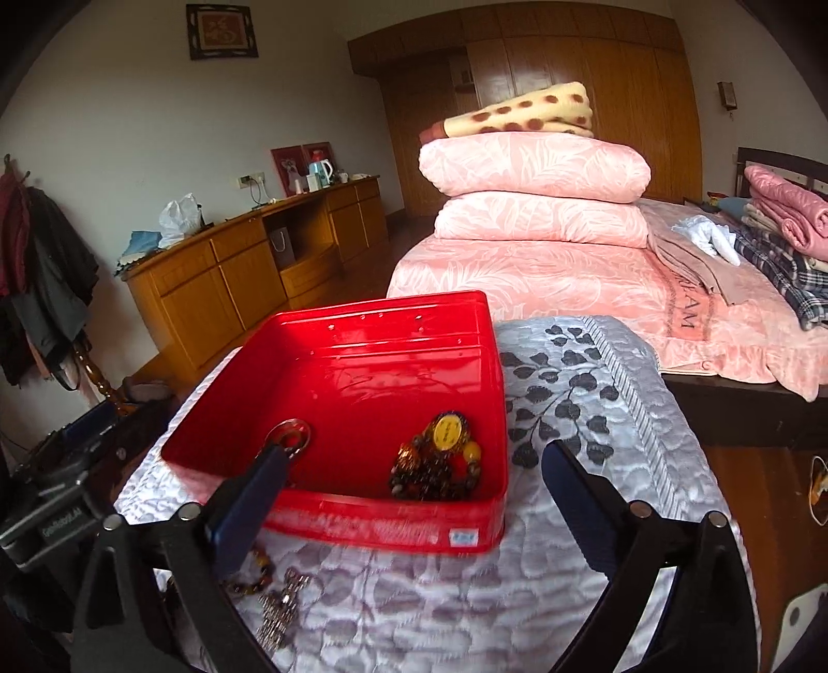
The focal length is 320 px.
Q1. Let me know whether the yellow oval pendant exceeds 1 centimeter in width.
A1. Yep.

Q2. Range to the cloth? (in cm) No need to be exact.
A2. 24 centimeters.

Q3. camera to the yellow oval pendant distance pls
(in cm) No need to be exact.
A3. 23 centimeters.

